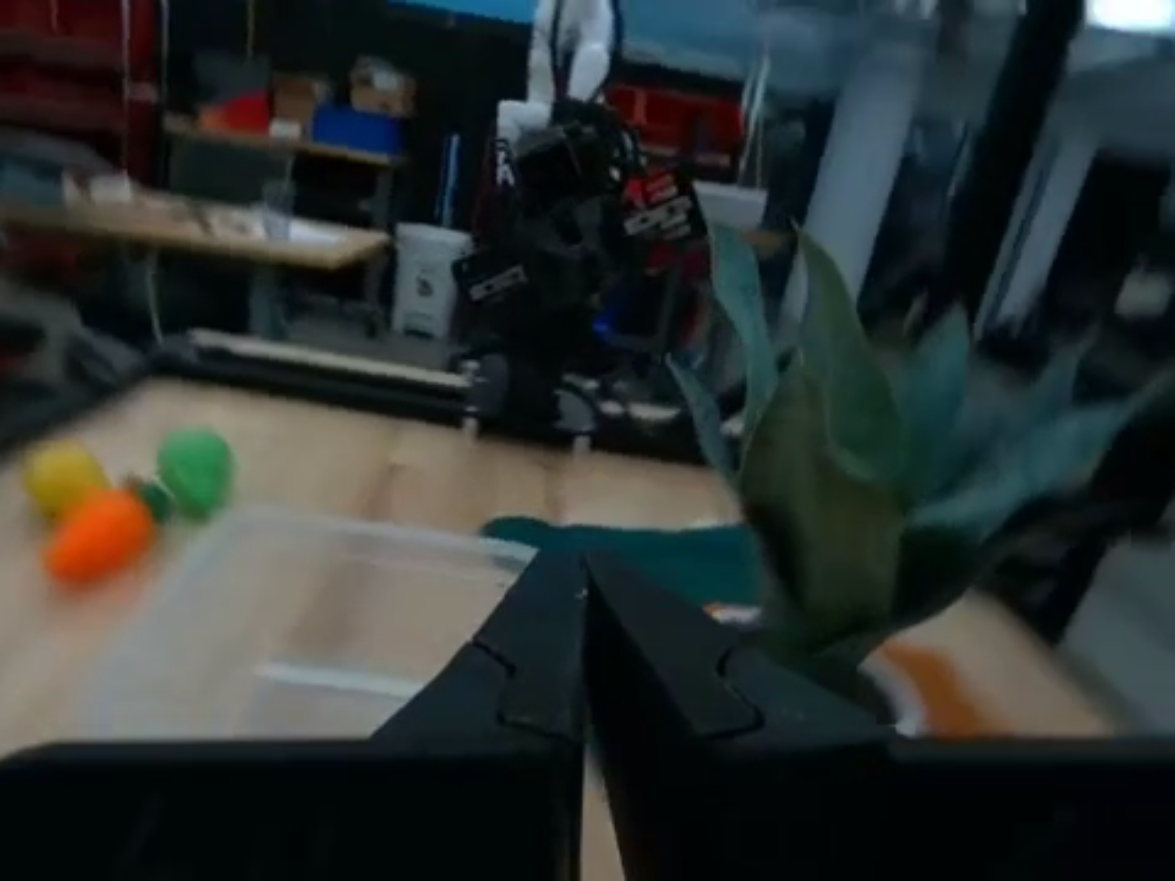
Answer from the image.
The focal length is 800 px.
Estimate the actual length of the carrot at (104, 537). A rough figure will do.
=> 6 centimeters.
